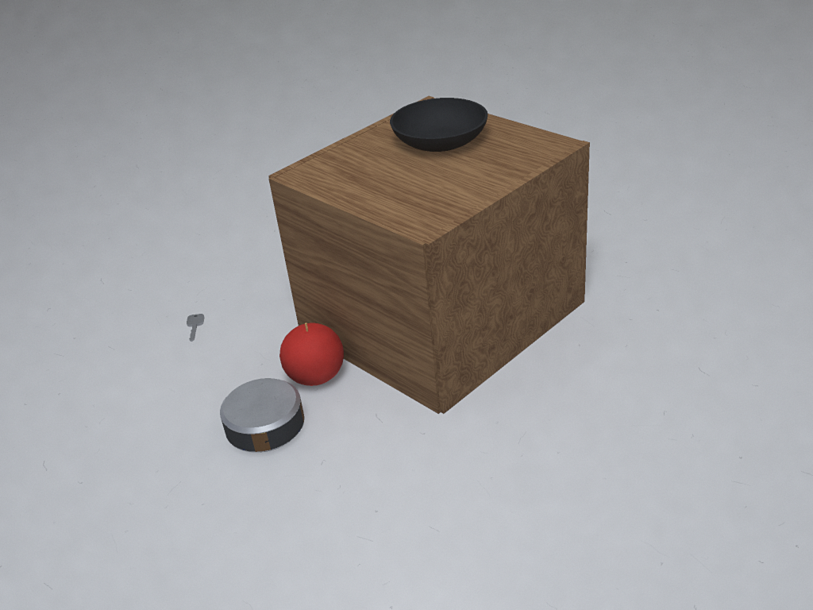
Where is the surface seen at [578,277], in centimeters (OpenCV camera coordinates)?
(20.3, -3.2, 104.7)

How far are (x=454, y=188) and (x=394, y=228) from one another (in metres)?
0.092

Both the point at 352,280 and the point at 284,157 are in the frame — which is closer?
the point at 352,280

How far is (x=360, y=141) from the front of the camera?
1012mm

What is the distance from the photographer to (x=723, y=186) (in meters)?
1.276

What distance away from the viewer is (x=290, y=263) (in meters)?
1.014

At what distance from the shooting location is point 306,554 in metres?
0.807

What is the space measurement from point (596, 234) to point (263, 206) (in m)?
0.501

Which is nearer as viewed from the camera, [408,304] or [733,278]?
[408,304]

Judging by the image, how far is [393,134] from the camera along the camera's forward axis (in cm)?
102.0

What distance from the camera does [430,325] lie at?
874mm

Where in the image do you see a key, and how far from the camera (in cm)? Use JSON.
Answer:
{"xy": [194, 323], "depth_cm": 111.1}

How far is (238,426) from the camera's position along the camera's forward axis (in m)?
0.903

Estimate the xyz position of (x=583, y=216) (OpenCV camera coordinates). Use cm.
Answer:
(20.1, -10.0, 100.5)

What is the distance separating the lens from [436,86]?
167.4 centimetres

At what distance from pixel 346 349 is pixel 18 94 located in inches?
47.79

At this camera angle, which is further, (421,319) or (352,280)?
(352,280)

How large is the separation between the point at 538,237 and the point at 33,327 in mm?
658
